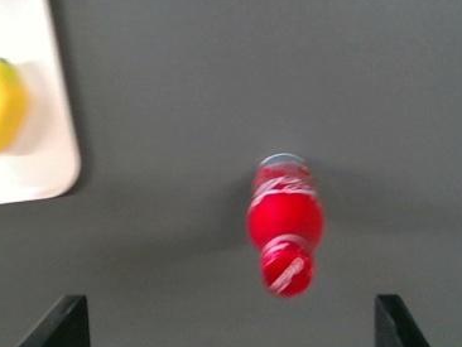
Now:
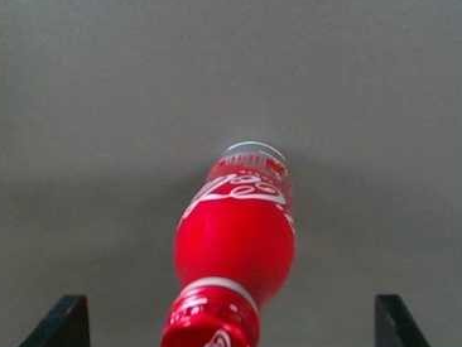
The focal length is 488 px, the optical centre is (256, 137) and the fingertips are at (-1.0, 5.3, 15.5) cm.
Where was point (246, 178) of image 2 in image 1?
[290, 179]
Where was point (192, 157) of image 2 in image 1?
[240, 165]
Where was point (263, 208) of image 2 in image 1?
[304, 199]
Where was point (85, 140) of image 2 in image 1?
[163, 153]
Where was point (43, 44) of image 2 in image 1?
[134, 85]
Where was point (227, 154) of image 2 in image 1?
[267, 163]
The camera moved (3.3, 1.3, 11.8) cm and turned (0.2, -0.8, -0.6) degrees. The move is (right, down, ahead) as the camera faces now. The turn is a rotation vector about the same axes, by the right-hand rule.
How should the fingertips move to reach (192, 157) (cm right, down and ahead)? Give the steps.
In image 1: (240, 165)
Lens distortion: small
Without the rotation = (240, 165) rotated by (-0.2, 0.8, 0.6) degrees = (247, 167)
Shift in x = 247 - 192 = 55 px
Pixels from centre = 247 - 256 = -9 px
Depth = (focal length · move right - pixels from centre · move ahead) / shift = (488 · 3.3 - (-9) · 11.8) / 55 = (1610.4 - (-106.2)) / 55 = 1716.6 / 55 = 31.2 cm
Right of the camera = (x - centre x) · depth / focal length = (192 - 256) · 31.2 / 488 = -4.1 cm
Down from the camera = (y - centre y) · depth / focal length = (157 - 137) · 31.2 / 488 = 1.3 cm
Offset = (right, down, depth) - fingertips = (-4.1, 1.3, 31.2) - (-1.0, 5.3, 15.5) = (-3.1, -4.0, 15.7) cm
Is that point where the fingertips would close? no
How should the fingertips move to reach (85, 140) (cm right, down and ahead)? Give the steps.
In image 1: (163, 153)
Lens distortion: small
Without the rotation = (163, 153) rotated by (-0.2, 0.8, 0.6) degrees = (170, 154)
Shift in x = 170 - 85 = 85 px
Pixels from centre = 170 - 256 = -86 px
Depth = (focal length · move right - pixels from centre · move ahead) / shift = (488 · 3.3 - (-86) · 11.8) / 85 = (1610.4 - (-1014.8)) / 85 = 2625.2 / 85 = 30.9 cm
Right of the camera = (x - centre x) · depth / focal length = (85 - 256) · 30.9 / 488 = -10.8 cm
Down from the camera = (y - centre y) · depth / focal length = (140 - 137) · 30.9 / 488 = 0.2 cm
Offset = (right, down, depth) - fingertips = (-10.8, 0.2, 30.9) - (-1.0, 5.3, 15.5) = (-9.8, -5.1, 15.4) cm
Is that point where the fingertips would close? no
